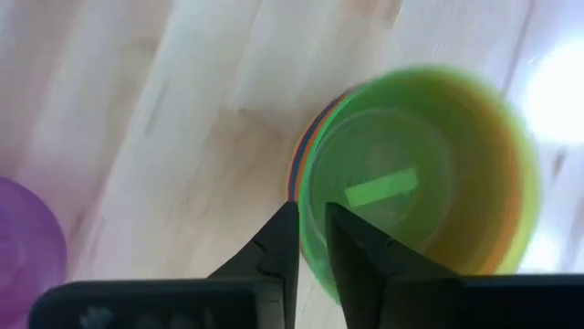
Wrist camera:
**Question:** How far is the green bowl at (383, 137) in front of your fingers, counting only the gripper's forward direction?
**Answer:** 6.7 cm

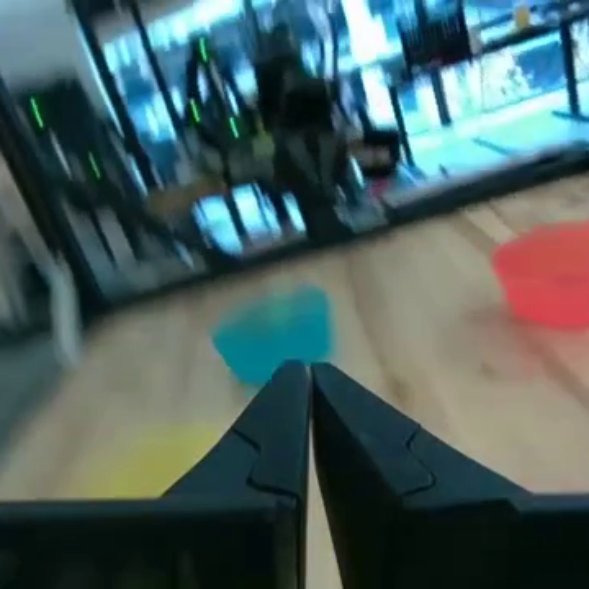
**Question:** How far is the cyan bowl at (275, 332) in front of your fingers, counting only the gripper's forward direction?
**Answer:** 33.4 cm

